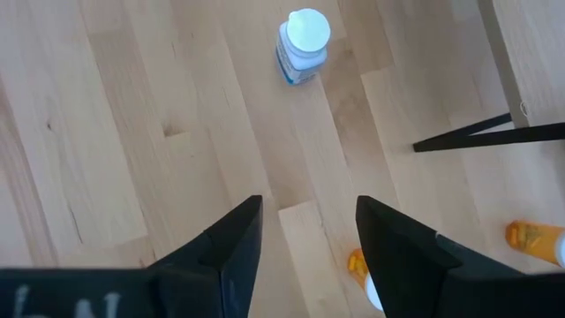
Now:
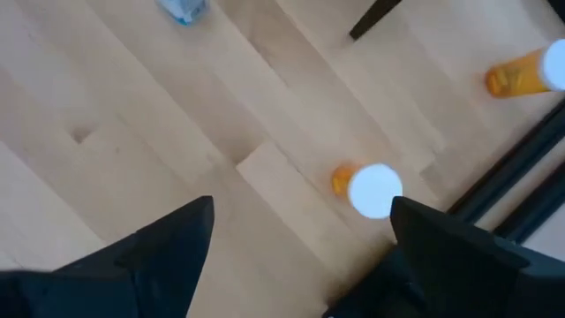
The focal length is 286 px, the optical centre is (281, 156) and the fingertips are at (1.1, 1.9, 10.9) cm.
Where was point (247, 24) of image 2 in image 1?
[337, 104]
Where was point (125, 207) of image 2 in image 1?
[176, 206]
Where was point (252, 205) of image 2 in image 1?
[277, 248]
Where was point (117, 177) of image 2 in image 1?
[182, 178]
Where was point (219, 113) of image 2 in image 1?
[285, 162]
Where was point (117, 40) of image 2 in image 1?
[234, 73]
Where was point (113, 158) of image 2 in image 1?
[186, 161]
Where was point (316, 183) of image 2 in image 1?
[336, 252]
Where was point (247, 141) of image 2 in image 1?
[297, 194]
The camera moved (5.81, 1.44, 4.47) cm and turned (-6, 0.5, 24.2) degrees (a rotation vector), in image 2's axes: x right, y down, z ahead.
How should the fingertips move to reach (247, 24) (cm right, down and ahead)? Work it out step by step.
Match in image 1: (337, 104)
Lens distortion: small
Corrected for the turn = (337, 104) rotated by (6, -0.5, -24.2) degrees = (303, 55)
Disparity in x = 303 − 247 = 56 px
Pixels from centre = 303 − 281 = 22 px
Depth = (focal length × move right − pixels from centre × move ahead) ÷ disparity = (286 × 5.81 − 22 × 4.47) ÷ 56 = (1661.66 − 98.34) ÷ 56 = 1563.32 ÷ 56 = 27.9 cm
Right of the camera = (x − centre x) × depth ÷ focal length = (247 − 281) × 27.9 ÷ 286 = -3.3 cm
Down from the camera = (y − centre y) × depth ÷ focal length = (24 − 156) × 27.9 ÷ 286 = -12.9 cm
From the fingertips = (right, down, depth) − fingertips = (-3.3, -12.9, 27.9) − (1.1, 1.9, 10.9) = (-4.4, -14.8, 17.0) cm
Between the fingers? no
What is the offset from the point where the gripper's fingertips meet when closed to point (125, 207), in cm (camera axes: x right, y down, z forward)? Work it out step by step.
Match in image 1: (176, 206)
Lens distortion: small
Corrected for the turn = (176, 206) rotated by (6, -0.5, -24.2) degrees = (198, 215)
Disparity in x = 198 − 125 = 73 px
Pixels from centre = 198 − 281 = -83 px
Depth = (focal length × move right − pixels from centre × move ahead) ÷ disparity = (286 × 5.81 − (-83) × 4.47) ÷ 73 = (1661.66 − (-371.01)) ÷ 73 = 2032.67 ÷ 73 = 27.8 cm
Right of the camera = (x − centre x) × depth ÷ focal length = (125 − 281) × 27.8 ÷ 286 = -15.2 cm
Down from the camera = (y − centre y) × depth ÷ focal length = (207 − 156) × 27.8 ÷ 286 = 5.0 cm
From the fingertips = (right, down, depth) − fingertips = (-15.2, 5.0, 27.8) − (1.1, 1.9, 10.9) = (-16.3, 3.1, 16.9) cm
Between the fingers? no
